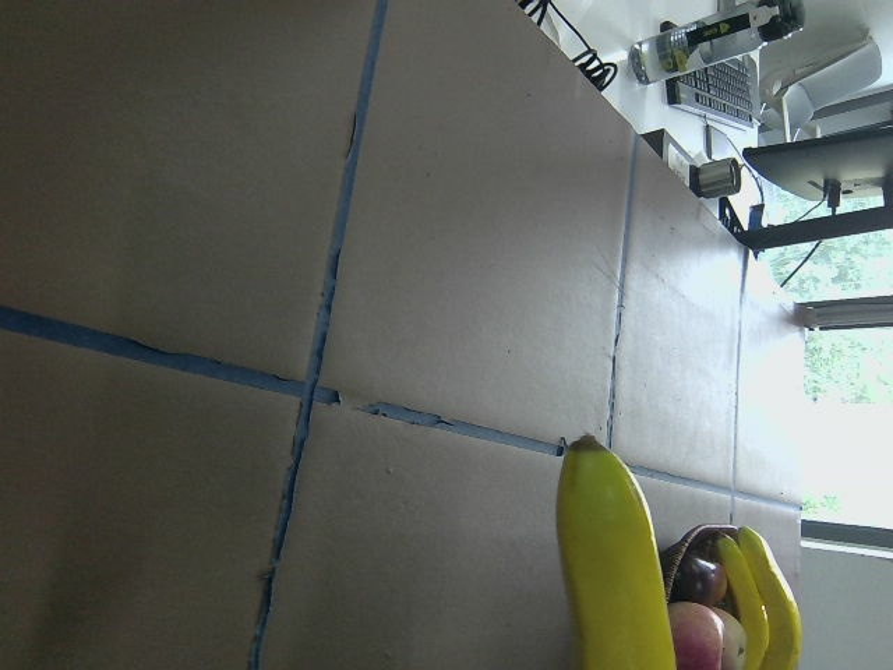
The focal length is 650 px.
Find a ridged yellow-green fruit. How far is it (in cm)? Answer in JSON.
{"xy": [606, 531], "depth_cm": 22.9}
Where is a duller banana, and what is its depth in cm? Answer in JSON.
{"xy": [748, 600], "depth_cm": 76.8}
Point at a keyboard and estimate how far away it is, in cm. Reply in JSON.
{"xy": [720, 91], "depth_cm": 129.4}
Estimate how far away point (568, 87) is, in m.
0.67
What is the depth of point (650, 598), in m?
0.23
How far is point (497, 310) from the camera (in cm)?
56.0
